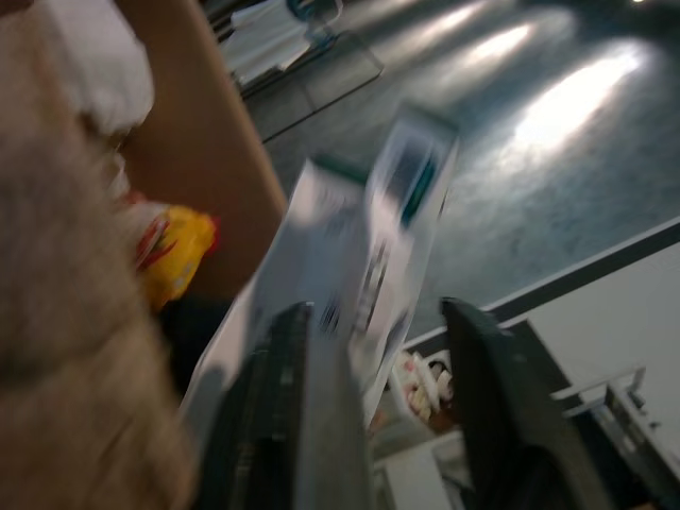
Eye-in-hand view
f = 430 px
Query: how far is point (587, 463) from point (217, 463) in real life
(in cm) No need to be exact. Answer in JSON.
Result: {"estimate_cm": 6}
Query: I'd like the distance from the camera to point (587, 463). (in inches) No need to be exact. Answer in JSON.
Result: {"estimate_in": 3}
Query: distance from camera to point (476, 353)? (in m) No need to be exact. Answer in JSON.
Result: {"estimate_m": 0.09}
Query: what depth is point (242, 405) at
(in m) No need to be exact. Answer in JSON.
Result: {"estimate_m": 0.08}
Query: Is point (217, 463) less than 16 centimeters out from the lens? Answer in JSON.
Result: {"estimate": true}
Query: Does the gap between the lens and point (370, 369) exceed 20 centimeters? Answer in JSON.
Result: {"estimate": false}
